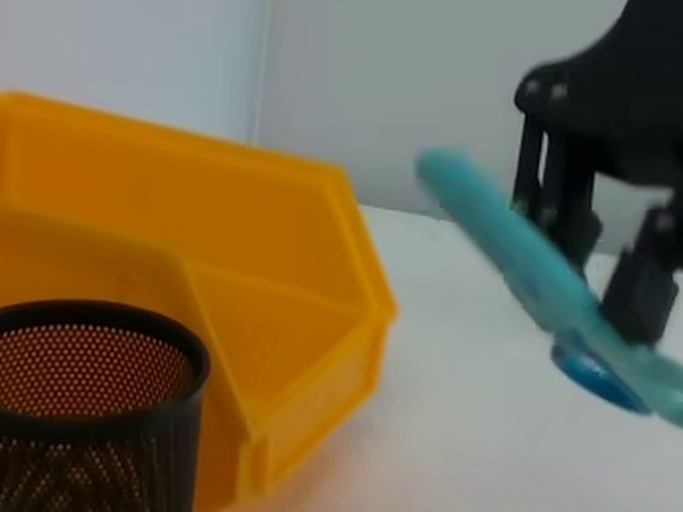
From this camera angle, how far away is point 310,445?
19.00 inches

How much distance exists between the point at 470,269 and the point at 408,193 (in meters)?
0.149

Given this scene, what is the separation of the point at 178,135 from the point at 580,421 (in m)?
0.238

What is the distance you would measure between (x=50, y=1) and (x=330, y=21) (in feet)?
0.994

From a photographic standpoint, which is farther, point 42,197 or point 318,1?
point 318,1

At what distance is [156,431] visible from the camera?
1.147 ft

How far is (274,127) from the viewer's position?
93.4 centimetres

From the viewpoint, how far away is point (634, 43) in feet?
1.193

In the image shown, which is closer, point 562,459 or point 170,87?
point 562,459

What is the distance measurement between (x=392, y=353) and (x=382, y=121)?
0.301 metres

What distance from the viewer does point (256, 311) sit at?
0.557 metres

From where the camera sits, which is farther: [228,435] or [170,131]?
[170,131]

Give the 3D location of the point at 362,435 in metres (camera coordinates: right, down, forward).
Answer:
(0.010, 0.081, 0.561)

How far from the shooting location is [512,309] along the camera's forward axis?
72.4cm

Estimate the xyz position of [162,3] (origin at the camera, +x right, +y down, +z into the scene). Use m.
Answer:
(-0.110, -0.155, 0.740)

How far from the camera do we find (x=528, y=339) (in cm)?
68.5

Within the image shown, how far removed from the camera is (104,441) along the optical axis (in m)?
0.340

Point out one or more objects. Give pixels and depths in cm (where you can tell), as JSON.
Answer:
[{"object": "pen holder", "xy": [64, 499], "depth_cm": 34.7}, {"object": "scissors", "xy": [536, 279]}]
